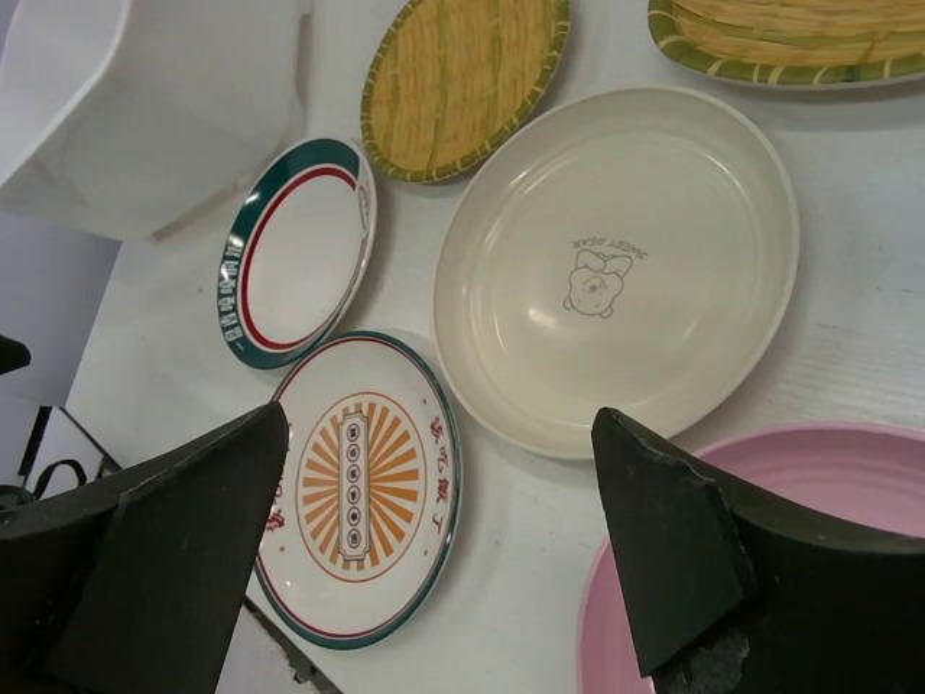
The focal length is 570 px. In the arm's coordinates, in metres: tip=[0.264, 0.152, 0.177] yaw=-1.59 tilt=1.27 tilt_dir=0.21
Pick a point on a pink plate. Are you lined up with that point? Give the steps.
Pink plate: pixel (859, 473)
Going straight down, the gripper lands at: (647, 473)
Offset right in the picture ≈ 0.085 m
Offset up in the picture ≈ -0.006 m
Picture right, in the arm's axes = (cos(yaw), sin(yaw)) = (cos(-1.59), sin(-1.59)) = (-0.019, -1.000)
Picture up, in the arm's axes = (-sin(yaw), cos(yaw)) = (1.000, -0.019)
Move = offset right × picture right + offset up × picture up = 0.085 × (-0.019, -1.000) + (-0.006) × (1.000, -0.019) = (-0.008, -0.085) m
New position = tip + move = (0.264, 0.152) + (-0.008, -0.085) = (0.256, 0.067) m
Length of the move = √((-0.008)² + (-0.085)²) = 0.085 m
Lined up (within 0.02 m)? 0.085 ≥ 0.02, so no
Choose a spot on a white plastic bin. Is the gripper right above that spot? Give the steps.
White plastic bin: pixel (142, 104)
Going straight down, the gripper lands at: (647, 473)
Offset right in the picture ≈ -0.298 m
Offset up in the picture ≈ 0.271 m
Picture right, in the arm's axes = (cos(yaw), sin(yaw)) = (cos(-1.59), sin(-1.59)) = (-0.019, -1.000)
Picture up, in the arm's axes = (-sin(yaw), cos(yaw)) = (1.000, -0.019)
Move = offset right × picture right + offset up × picture up = -0.298 × (-0.019, -1.000) + 0.271 × (1.000, -0.019) = (0.277, 0.293) m
New position = tip + move = (0.264, 0.152) + (0.277, 0.293) = (0.541, 0.445) m
Length of the move = √(0.277² + 0.293²) = 0.403 m
Lined up (within 0.02 m)? 0.403 ≥ 0.02, so no
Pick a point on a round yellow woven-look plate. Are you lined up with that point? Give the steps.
Round yellow woven-look plate: pixel (460, 71)
Going straight down, the gripper lands at: (647, 473)
Offset right in the picture ≈ -0.102 m
Offset up in the picture ≈ 0.287 m
Picture right, in the arm's axes = (cos(yaw), sin(yaw)) = (cos(-1.59), sin(-1.59)) = (-0.019, -1.000)
Picture up, in the arm's axes = (-sin(yaw), cos(yaw)) = (1.000, -0.019)
Move = offset right × picture right + offset up × picture up = -0.102 × (-0.019, -1.000) + 0.287 × (1.000, -0.019) = (0.289, 0.097) m
New position = tip + move = (0.264, 0.152) + (0.289, 0.097) = (0.553, 0.249) m
Length of the move = √(0.289² + 0.097²) = 0.305 m
Lined up (within 0.02 m)? 0.305 ≥ 0.02, so no
